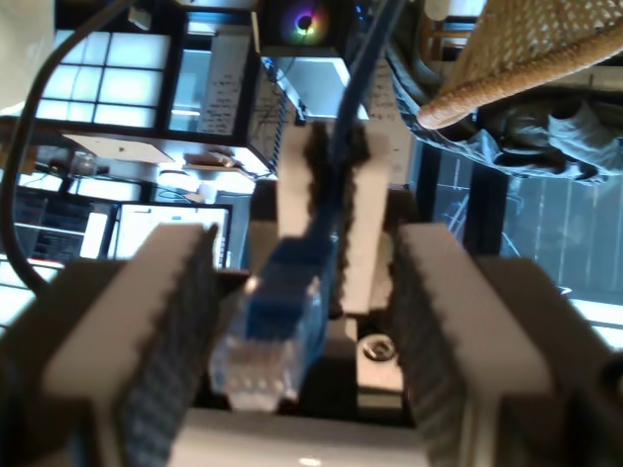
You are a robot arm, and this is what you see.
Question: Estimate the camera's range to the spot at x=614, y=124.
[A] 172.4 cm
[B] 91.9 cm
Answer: [A]

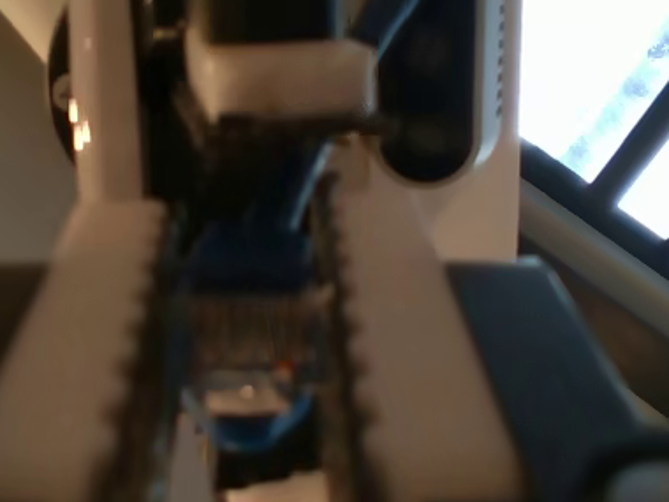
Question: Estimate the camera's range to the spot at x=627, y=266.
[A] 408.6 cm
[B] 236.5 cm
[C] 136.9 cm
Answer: [B]

